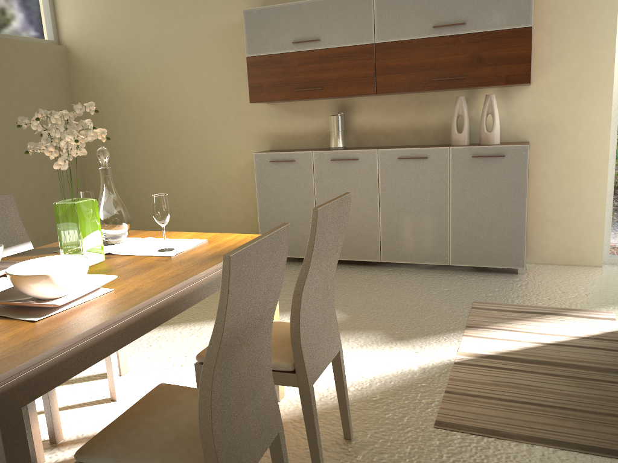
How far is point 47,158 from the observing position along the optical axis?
5.60 metres

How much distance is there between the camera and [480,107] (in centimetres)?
438

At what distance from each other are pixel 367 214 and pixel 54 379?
3501 millimetres

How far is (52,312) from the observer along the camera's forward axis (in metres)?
1.52

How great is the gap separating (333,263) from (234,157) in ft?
11.6

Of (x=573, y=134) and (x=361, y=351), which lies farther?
(x=573, y=134)

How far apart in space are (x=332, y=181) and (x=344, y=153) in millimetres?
271

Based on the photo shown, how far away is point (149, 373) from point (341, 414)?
1.21 metres

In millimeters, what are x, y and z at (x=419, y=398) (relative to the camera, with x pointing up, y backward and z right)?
(-774, -2473, 512)

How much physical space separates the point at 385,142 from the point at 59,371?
383 centimetres

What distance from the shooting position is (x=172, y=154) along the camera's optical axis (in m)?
5.59

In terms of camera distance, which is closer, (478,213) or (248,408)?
(248,408)

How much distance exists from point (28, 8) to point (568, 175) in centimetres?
540

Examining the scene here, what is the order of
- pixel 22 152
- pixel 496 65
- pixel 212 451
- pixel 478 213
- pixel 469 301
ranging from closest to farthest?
1. pixel 212 451
2. pixel 469 301
3. pixel 496 65
4. pixel 478 213
5. pixel 22 152

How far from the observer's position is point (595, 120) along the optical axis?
13.4 ft

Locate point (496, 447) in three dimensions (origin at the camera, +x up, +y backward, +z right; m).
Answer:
(-0.84, -2.09, 0.73)

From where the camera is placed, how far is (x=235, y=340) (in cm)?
129

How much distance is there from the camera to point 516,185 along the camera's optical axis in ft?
13.4

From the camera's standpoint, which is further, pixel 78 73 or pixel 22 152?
pixel 78 73

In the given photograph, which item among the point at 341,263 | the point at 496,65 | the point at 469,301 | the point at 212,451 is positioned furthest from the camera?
the point at 341,263

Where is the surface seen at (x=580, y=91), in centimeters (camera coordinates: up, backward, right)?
(107, -410, 208)

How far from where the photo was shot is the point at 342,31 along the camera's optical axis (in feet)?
14.2

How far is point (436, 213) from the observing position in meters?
4.36
